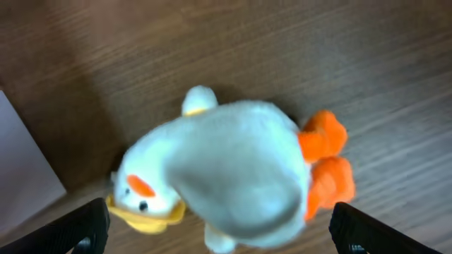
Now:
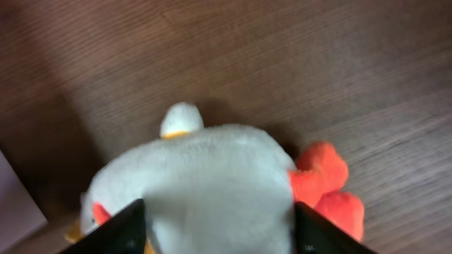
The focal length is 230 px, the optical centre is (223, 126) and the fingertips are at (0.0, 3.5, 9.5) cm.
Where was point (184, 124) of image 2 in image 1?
[203, 103]
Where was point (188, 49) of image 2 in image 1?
[200, 42]
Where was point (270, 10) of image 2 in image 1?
[272, 11]
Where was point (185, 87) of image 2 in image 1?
[197, 74]
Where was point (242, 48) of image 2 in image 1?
[247, 43]
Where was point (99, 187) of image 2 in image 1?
[132, 161]
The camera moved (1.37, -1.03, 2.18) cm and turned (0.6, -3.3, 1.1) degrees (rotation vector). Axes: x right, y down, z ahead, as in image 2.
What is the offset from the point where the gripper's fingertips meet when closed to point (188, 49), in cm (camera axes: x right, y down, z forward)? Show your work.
Same point in image 1: (200, 42)
Lens distortion: small
With the camera's turn undone = (200, 42) rotated by (-0.6, 3.3, -1.1) degrees = (212, 45)
Parallax in x = 212 - 188 = 24 px
Pixels from centre = 212 - 223 = -11 px
Depth = (focal length * move right - pixels from centre * move ahead) / parallax = (230 * 1.37 - (-11) * 2.18) / 24 = (315.1 - (-23.98)) / 24 = 339.08 / 24 = 14.1 cm
Right of the camera = (x - centre x) * depth / focal length = (188 - 223) * 14.1 / 230 = -2.1 cm
Down from the camera = (y - centre y) * depth / focal length = (49 - 126) * 14.1 / 230 = -4.7 cm
From the fingertips = (right, down, depth) - fingertips = (-2.1, -4.7, 14.1) - (0.0, 3.5, 9.5) = (-2.1, -8.2, 4.6) cm
Between the fingers? no
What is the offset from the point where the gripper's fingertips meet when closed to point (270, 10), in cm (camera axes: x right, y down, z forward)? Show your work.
Same point in image 1: (272, 11)
Lens distortion: small, but the shift is too small to rely on once the turn is undone
Estimated depth ≈ 14.1 cm
Right of the camera = (x - centre x) * depth / focal length = (270 - 223) * 14.1 / 230 = 2.9 cm
Down from the camera = (y - centre y) * depth / focal length = (10 - 126) * 14.1 / 230 = -7.1 cm
From the fingertips = (right, down, depth) - fingertips = (2.9, -7.1, 14.1) - (0.0, 3.5, 9.5) = (2.9, -10.6, 4.6) cm
Between the fingers? no
